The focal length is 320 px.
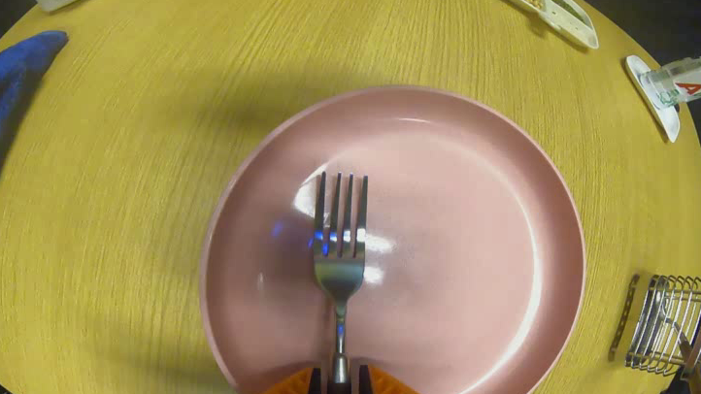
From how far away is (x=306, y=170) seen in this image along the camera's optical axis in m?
0.145

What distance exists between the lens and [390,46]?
0.192 m

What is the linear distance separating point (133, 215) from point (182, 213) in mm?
28

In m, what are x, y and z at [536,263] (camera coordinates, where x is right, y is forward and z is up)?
(0.109, 0.160, -0.040)

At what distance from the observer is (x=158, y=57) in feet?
0.523

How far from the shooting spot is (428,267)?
15.1cm

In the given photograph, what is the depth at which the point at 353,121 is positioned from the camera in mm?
147

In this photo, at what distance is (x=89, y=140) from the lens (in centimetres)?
13.9

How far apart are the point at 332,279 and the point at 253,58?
15.2 cm

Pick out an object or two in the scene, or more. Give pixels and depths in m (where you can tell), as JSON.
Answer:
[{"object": "metal fork", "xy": [340, 260], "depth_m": 0.138}, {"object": "small bottle", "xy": [682, 81]}, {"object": "wire cutlery holder", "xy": [672, 323]}, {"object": "wooden handle", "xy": [694, 377]}, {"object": "pink plate", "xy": [492, 207], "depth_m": 0.163}, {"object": "divided dish", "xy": [541, 1]}]

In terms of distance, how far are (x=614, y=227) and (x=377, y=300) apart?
22.2 centimetres

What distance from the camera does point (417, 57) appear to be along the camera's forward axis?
0.636 feet

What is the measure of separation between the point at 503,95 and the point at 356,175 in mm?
139

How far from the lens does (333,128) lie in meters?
0.144

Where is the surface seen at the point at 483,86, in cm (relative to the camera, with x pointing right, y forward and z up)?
(9.2, 19.9, 9.2)

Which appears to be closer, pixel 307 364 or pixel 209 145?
pixel 307 364

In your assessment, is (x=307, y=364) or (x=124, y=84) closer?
(x=307, y=364)
